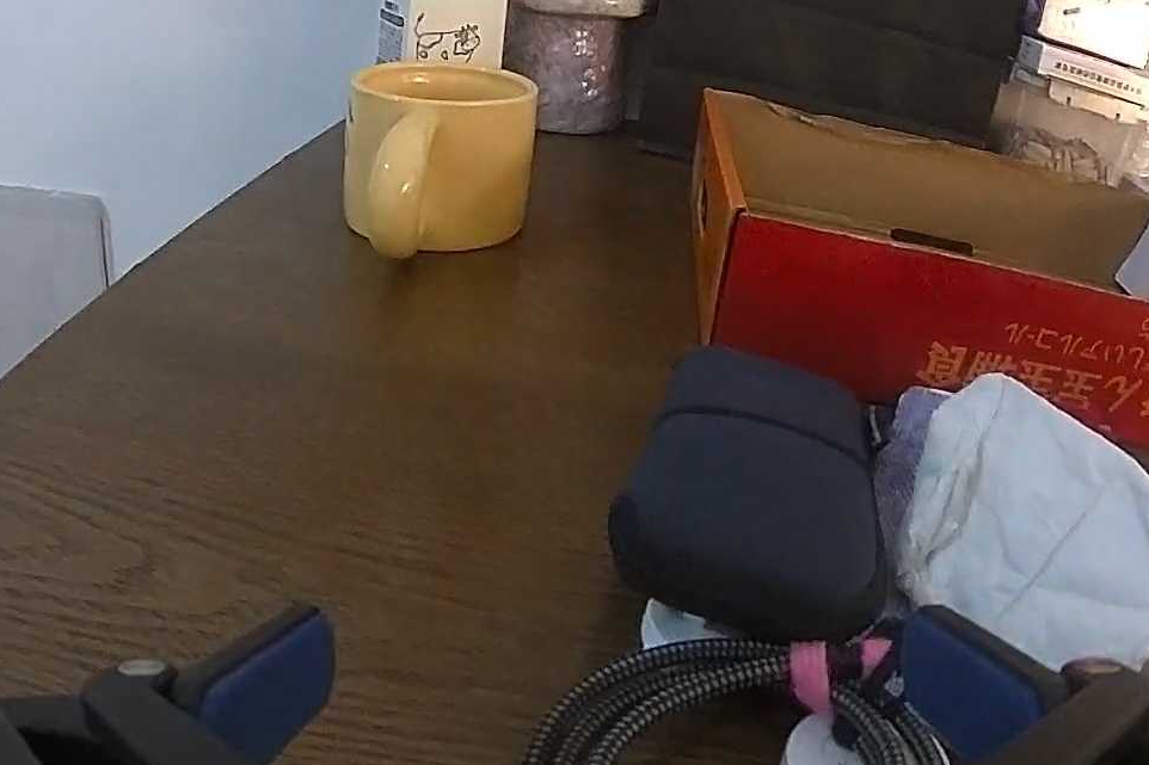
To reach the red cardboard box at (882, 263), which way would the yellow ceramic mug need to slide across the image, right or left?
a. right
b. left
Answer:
a
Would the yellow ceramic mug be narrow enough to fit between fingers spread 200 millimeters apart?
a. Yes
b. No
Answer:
a
